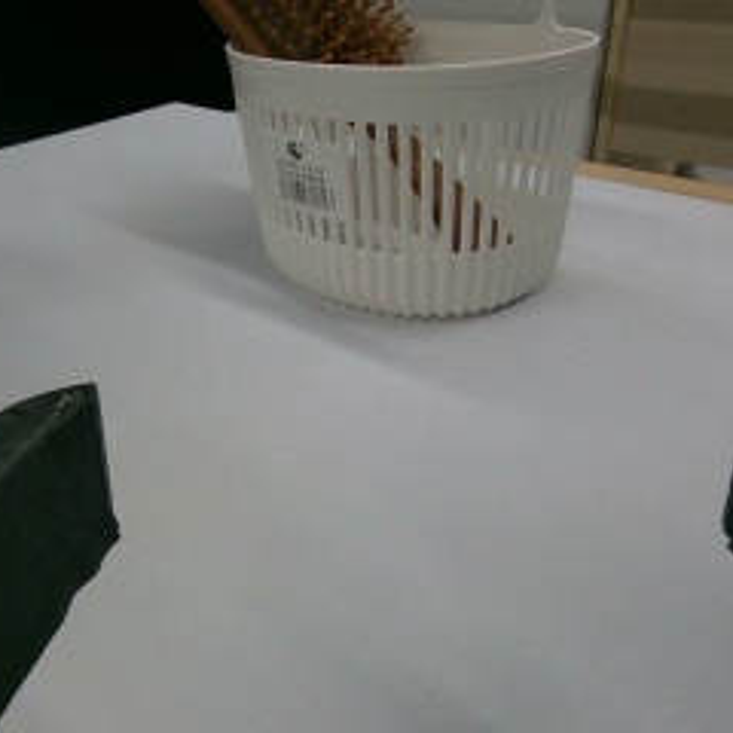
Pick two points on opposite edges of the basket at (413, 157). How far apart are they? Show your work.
True span: about 13.6 cm
Opposite edges: (251, 176), (574, 161)
Apparent span = sqrt((574 - 251)^2 + (176 - 161)^2) = 323 px
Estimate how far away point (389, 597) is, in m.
0.168
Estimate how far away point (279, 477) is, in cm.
20.6
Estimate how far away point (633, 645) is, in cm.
15.3
